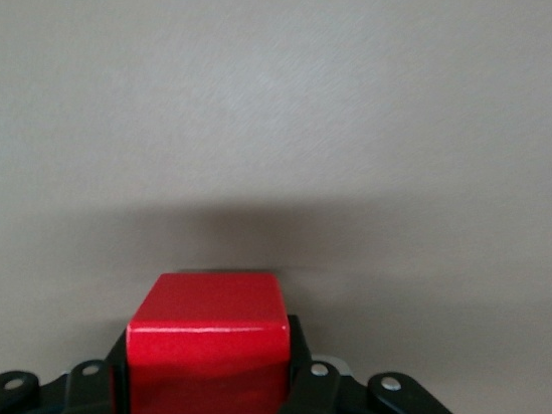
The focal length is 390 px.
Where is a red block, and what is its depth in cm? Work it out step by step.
Location: (208, 335)
Opposite edges: (127, 349), (289, 349)
Apparent size = 289 - 127 = 162 px
Physical size ≈ 4.9 cm
Distance = focal length × physical size / apparent size = 390 × 4.9 / 162 = 11.8 cm
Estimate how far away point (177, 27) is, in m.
0.164
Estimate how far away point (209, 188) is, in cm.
16.9
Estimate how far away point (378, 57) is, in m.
0.162
